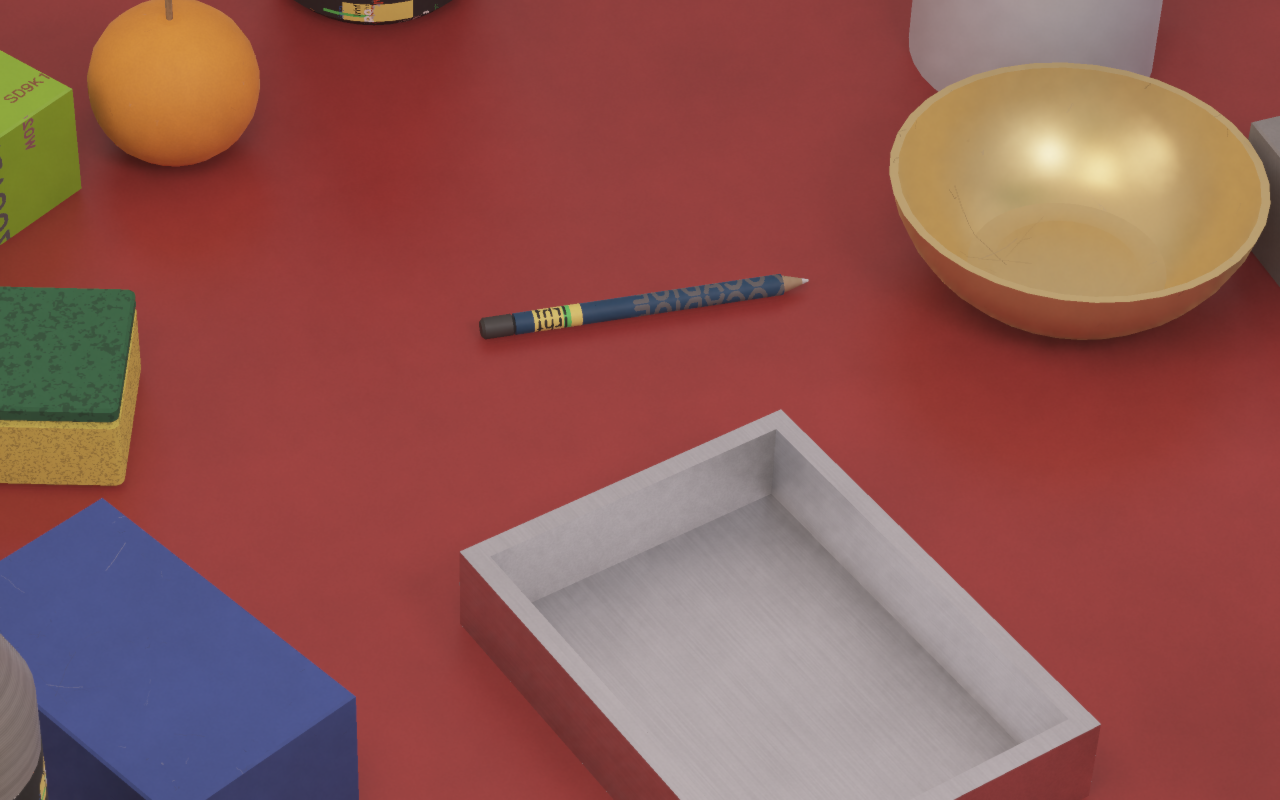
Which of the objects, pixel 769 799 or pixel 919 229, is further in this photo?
pixel 919 229

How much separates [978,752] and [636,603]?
0.391 ft

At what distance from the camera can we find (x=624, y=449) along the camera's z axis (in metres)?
1.22

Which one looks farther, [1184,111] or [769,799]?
[1184,111]

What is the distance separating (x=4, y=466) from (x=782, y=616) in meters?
0.25

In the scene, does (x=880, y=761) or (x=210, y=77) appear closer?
(x=880, y=761)

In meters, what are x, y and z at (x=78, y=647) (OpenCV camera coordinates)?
(-0.162, 0.072, 1.072)

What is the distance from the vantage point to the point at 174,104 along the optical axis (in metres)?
1.28

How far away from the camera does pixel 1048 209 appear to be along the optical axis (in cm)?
130.8

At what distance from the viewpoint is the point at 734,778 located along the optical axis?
1.11m

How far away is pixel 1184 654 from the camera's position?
3.792ft

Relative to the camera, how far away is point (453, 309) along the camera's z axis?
1266 millimetres

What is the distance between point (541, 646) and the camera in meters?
1.11

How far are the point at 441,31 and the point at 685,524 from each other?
0.28m

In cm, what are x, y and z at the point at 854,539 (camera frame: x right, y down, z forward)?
(6.7, 4.4, 116.3)

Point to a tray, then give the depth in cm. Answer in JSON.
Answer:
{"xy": [765, 641], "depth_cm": 115.0}

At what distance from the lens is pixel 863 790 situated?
1106mm

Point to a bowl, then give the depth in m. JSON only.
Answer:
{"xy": [1077, 197], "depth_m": 1.311}

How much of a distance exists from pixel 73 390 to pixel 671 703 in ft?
0.71
